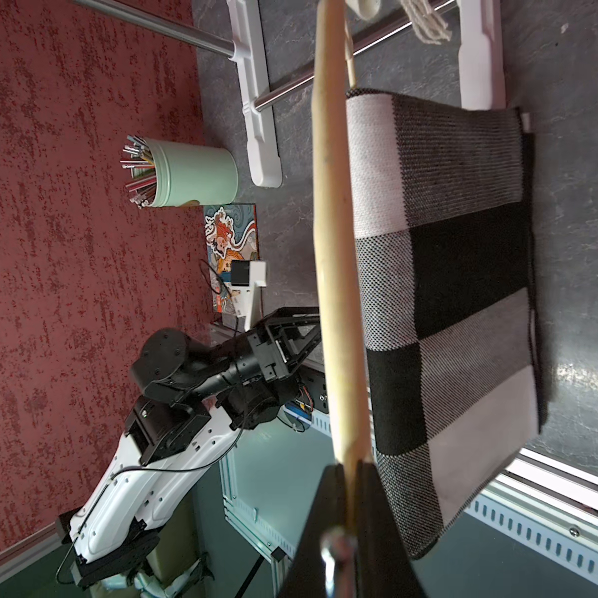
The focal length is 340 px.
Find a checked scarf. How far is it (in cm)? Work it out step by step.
Location: (443, 259)
Edges: (438, 102), (463, 510)
Apparent size = √((463 - 438)² + (510 - 102)²) = 409 px
True size ≈ 30.0 cm
Distance from the camera = focal length × true size / apparent size = 340 × 30.0 / 409 = 24.9 cm
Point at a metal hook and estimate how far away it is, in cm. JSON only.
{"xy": [335, 543], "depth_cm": 6.9}
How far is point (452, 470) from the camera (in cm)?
27.3
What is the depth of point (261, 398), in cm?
55.8
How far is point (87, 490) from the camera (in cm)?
69.8
